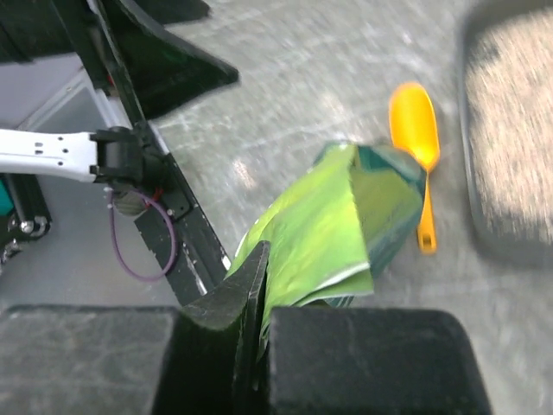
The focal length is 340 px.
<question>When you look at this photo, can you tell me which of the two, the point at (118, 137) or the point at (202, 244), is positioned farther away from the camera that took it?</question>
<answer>point at (202, 244)</answer>
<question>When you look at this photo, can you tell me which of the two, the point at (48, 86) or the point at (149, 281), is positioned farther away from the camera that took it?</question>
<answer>point at (48, 86)</answer>
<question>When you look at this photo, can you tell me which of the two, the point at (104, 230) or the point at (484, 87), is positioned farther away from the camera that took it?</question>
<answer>point at (104, 230)</answer>
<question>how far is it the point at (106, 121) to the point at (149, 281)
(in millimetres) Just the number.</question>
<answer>328</answer>
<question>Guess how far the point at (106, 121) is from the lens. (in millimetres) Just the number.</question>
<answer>669</answer>
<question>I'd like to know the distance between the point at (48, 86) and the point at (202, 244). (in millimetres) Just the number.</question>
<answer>485</answer>
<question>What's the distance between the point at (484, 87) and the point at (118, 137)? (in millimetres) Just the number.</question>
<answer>533</answer>
